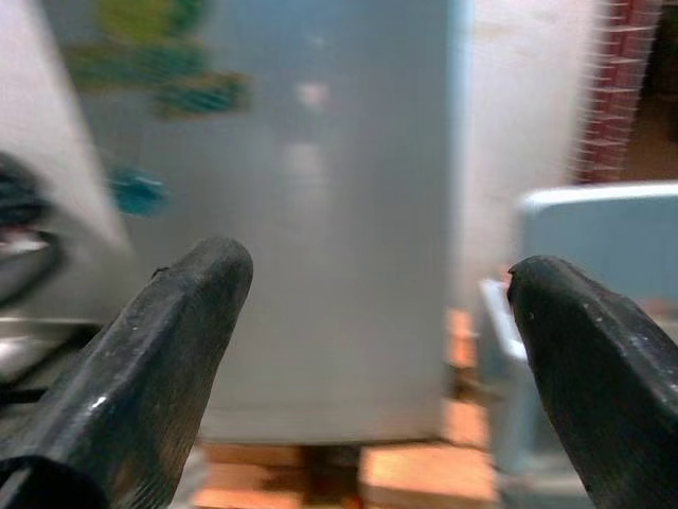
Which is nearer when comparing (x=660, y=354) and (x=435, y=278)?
(x=660, y=354)

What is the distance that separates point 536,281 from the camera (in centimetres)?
9.1

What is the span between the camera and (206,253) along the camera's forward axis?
0.311ft

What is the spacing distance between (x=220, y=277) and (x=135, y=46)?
0.465m

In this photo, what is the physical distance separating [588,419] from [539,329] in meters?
0.021

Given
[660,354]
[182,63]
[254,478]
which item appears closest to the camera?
[660,354]

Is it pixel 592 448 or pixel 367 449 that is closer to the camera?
pixel 592 448

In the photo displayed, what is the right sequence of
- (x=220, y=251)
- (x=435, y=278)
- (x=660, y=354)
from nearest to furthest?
1. (x=660, y=354)
2. (x=220, y=251)
3. (x=435, y=278)

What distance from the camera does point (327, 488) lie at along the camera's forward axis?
34.12 inches

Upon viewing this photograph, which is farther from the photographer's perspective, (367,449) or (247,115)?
(367,449)

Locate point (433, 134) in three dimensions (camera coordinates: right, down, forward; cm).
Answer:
(10.5, -13.1, 47.4)

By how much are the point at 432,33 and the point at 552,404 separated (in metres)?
0.428

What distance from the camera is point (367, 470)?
2.332 ft

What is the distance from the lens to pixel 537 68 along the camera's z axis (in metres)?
0.817

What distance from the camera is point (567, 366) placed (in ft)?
0.252

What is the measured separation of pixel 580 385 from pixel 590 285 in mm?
19

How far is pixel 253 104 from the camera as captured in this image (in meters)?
0.466

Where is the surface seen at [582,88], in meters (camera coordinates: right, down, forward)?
(0.466, -0.314, 0.812)

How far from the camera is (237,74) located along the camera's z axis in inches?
17.79

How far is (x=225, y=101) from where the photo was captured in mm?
466

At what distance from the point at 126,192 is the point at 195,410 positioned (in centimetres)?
52.8

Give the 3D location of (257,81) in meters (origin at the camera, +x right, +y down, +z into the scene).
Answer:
(-0.087, -0.182, 0.453)

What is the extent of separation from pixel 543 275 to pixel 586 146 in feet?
2.947
